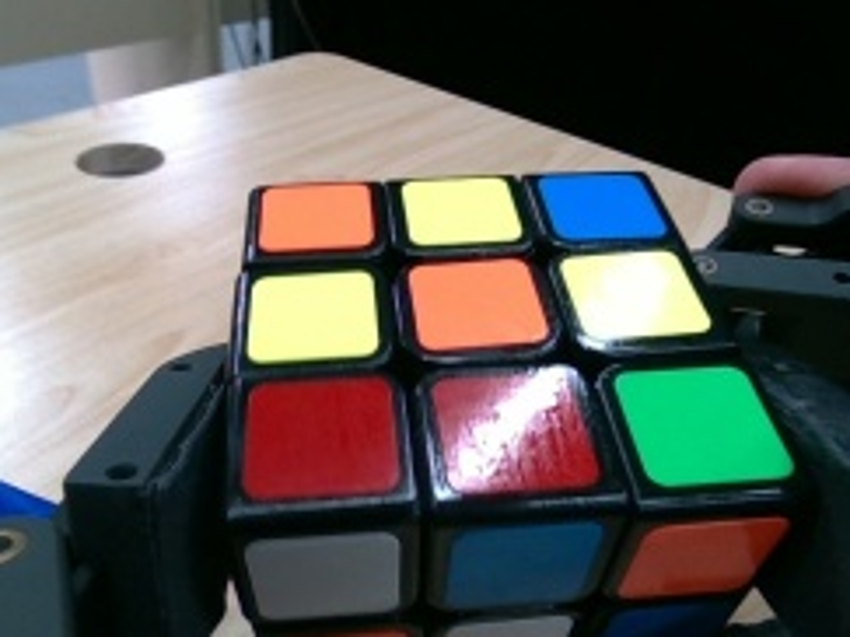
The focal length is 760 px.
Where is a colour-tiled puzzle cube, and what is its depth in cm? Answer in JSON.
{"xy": [515, 467], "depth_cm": 6.7}
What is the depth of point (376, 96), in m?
0.552
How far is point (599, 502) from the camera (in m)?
0.065
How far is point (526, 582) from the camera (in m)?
0.071
